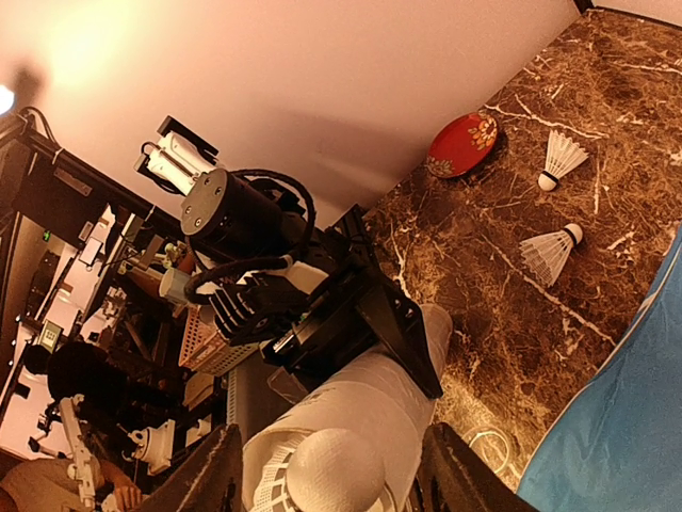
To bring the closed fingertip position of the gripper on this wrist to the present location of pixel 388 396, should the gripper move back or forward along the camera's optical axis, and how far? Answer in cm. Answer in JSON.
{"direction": "forward", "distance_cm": 6.8}

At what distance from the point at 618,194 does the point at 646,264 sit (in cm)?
10.5

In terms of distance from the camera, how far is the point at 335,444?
8.5 centimetres

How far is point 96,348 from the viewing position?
236.8 centimetres

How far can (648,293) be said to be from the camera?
27.9 centimetres

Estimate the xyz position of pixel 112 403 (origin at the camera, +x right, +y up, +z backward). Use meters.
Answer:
(-1.618, -1.087, -2.226)

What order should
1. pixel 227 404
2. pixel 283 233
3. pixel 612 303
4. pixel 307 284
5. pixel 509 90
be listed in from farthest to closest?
1. pixel 227 404
2. pixel 509 90
3. pixel 612 303
4. pixel 283 233
5. pixel 307 284

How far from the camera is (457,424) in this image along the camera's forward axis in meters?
0.391

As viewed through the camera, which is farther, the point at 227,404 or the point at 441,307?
the point at 227,404

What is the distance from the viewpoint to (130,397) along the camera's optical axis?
7.899 ft

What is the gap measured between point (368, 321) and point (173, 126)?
40.9cm

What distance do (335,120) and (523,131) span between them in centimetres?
35.2

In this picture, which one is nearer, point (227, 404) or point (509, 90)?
point (509, 90)

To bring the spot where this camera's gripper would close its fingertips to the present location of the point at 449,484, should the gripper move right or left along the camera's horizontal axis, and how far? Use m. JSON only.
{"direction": "right", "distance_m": 0.027}

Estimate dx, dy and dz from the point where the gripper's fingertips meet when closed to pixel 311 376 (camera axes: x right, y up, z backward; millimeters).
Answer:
(-13, -29, -147)

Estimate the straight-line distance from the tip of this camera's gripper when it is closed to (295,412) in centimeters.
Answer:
5.1

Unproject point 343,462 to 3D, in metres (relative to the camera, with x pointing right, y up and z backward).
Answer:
(0.003, -0.051, -0.082)

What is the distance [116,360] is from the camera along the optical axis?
2.844 metres

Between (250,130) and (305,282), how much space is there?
52.4 cm

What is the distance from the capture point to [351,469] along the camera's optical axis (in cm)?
8.1

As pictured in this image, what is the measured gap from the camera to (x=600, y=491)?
0.727 ft

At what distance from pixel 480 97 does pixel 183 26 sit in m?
0.599

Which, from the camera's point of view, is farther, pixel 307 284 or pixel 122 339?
pixel 122 339

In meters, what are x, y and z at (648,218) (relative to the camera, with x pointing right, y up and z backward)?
(0.369, 0.045, -0.312)

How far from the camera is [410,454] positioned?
135mm

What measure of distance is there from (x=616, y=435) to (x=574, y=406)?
5.4 centimetres

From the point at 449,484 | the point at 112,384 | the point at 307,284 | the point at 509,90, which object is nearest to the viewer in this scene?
the point at 449,484
